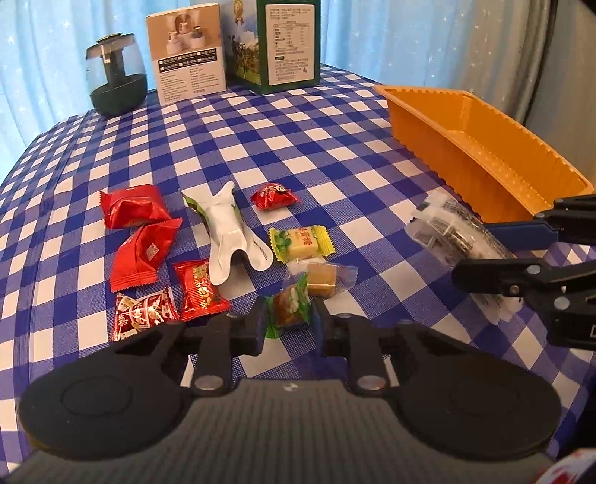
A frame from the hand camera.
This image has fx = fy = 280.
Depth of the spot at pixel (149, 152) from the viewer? Somewhere near 31.7 cm.
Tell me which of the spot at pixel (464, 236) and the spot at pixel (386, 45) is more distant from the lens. Farther: the spot at pixel (386, 45)
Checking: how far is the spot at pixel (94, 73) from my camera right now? Estimated at 37.8 cm.
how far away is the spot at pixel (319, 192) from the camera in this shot The camera is 26.1 cm from the spot at pixel (319, 192).
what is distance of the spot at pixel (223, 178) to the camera Estimated at 27.8 cm.
